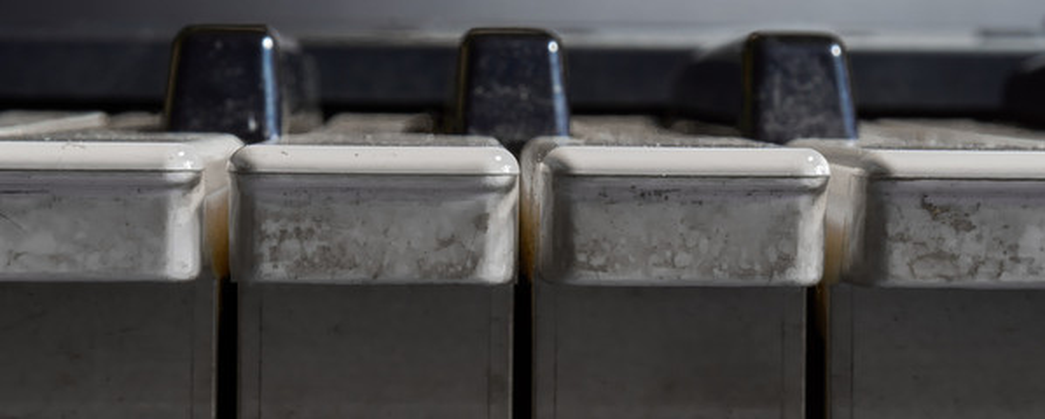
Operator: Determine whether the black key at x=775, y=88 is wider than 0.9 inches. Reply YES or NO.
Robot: NO.
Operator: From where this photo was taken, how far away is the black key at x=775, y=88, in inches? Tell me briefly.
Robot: The black key at x=775, y=88 is at a depth of 6.7 inches.
